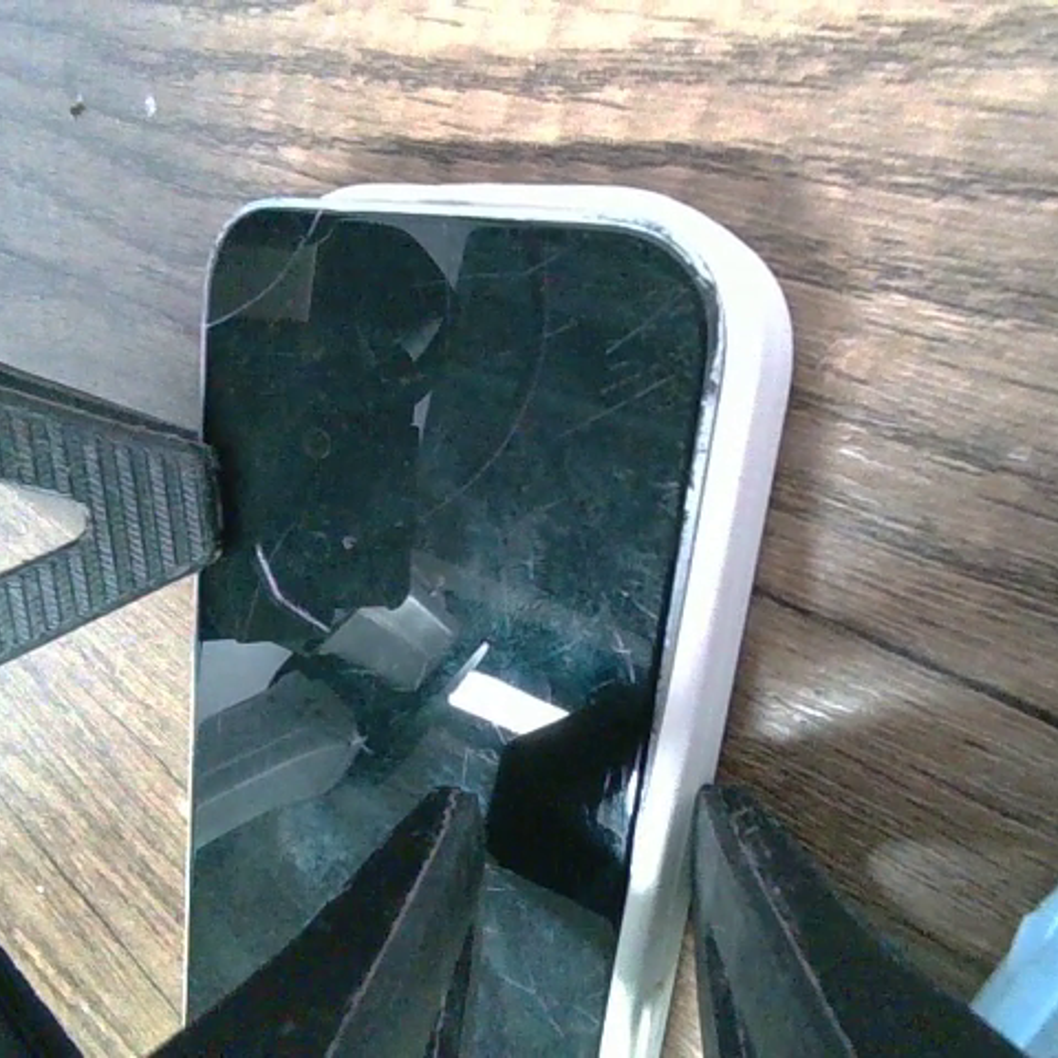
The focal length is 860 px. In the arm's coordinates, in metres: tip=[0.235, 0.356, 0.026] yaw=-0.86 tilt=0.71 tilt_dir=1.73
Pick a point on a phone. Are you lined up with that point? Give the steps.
Phone: pixel (497, 402)
Going straight down, the gripper lands at: (587, 839)
Error right in the image ≈ -0.010 m
Error up in the image ≈ 0.048 m
Image right, in the arm's axes = (cos(yaw), sin(yaw)) = (cos(-0.86), sin(-0.86)) = (0.652, -0.758)
Image up, in the arm's axes = (-sin(yaw), cos(yaw)) = (0.758, 0.652)
Move = error right * image right + error up * image up = -0.010 * (0.652, -0.758) + 0.048 * (0.758, 0.652) = (0.030, 0.039) m
Target = tip + move = (0.235, 0.356) + (0.030, 0.039) = (0.265, 0.395) m
Length of the move = sqrt(0.030^2 + 0.039^2) = 0.049 m
Lined up (within 0.02 m)? 0.049 >= 0.02, so no
